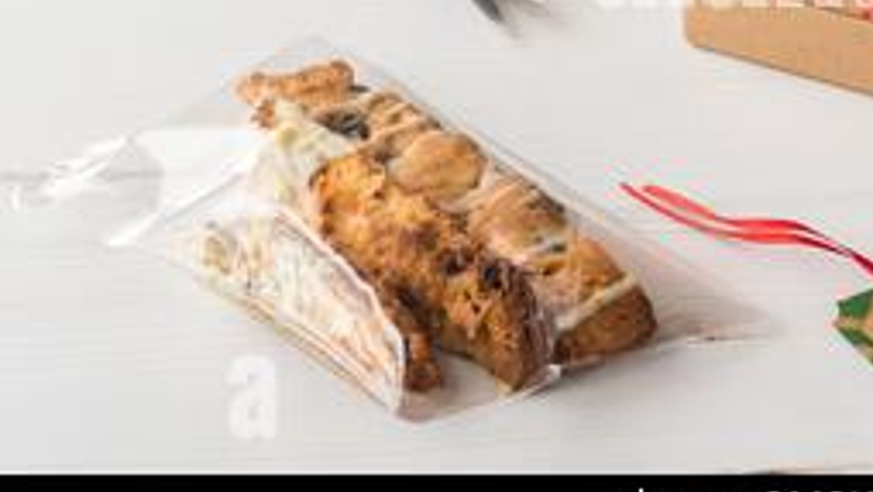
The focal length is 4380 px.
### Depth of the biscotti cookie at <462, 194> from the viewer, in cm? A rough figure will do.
131cm.

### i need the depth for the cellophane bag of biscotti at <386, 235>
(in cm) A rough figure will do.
128cm.

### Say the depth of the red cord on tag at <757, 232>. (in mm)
1329mm.

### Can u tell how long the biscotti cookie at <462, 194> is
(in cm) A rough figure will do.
14cm.

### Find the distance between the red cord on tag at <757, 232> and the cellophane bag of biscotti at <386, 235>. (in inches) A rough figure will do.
5in.

